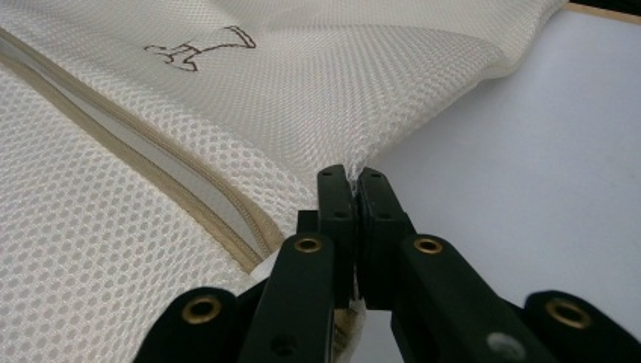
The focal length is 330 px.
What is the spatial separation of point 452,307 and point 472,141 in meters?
0.188

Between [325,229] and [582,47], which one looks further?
[582,47]

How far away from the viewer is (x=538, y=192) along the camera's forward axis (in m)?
0.193

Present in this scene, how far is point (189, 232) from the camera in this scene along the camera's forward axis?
0.128 m

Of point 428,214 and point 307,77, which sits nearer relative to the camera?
point 428,214

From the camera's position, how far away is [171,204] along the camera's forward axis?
139 millimetres

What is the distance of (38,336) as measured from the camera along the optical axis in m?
0.109

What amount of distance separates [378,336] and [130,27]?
1.089 feet

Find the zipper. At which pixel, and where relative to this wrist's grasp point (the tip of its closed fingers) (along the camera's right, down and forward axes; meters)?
(151, 171), offset (-0.087, -0.011, 0.040)

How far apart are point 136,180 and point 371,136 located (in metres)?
0.110

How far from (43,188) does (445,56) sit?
0.218 metres

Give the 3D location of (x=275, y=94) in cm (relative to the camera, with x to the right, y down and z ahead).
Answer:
(-3.0, -5.9, 22.3)

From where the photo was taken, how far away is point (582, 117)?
0.222 metres

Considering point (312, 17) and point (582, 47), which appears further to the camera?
point (312, 17)

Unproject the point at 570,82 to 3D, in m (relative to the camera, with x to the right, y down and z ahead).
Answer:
(0.185, -0.073, 0.241)

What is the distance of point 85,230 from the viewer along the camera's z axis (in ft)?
0.441

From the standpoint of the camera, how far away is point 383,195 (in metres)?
0.089

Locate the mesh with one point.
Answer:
(318, 97)

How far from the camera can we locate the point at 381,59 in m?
0.194
